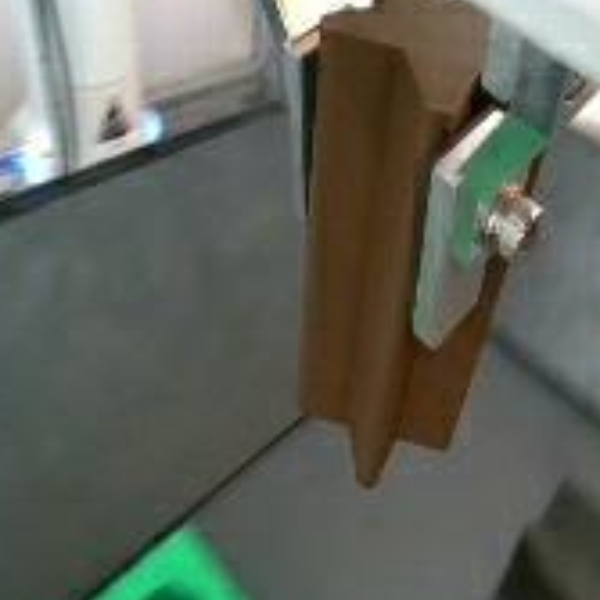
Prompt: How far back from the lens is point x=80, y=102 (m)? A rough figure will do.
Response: Roughly 0.60 metres.

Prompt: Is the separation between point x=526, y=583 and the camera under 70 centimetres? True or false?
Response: true

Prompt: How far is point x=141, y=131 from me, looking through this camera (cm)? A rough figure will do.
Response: The camera is 65 centimetres from point x=141, y=131.

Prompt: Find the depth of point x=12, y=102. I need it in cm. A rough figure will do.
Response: It's about 92 centimetres away.

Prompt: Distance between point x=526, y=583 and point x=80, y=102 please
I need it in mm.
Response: 534 millimetres

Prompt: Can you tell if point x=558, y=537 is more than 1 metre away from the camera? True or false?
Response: false

